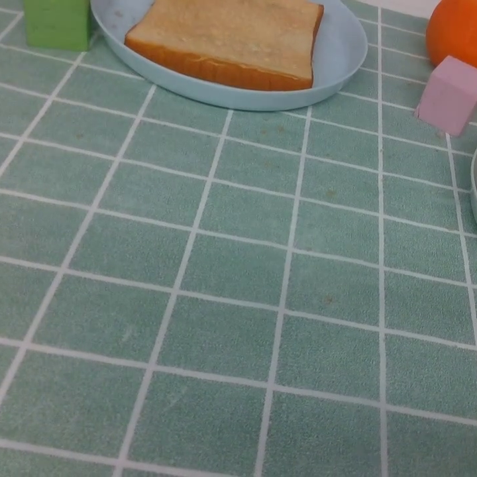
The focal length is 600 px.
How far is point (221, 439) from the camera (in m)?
0.23
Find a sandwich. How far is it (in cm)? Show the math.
Position in the image: (236, 44)
Endpoints: (125, 45), (313, 45)
Size in pixels = 313 − 125 = 188 px
Actual size ≈ 12.3 cm
Distance from the camera = focal length × actual size ÷ size in pixels = 600 × 12.3 ÷ 188 = 39.3 cm
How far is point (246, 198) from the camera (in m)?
0.34
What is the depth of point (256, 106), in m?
0.39
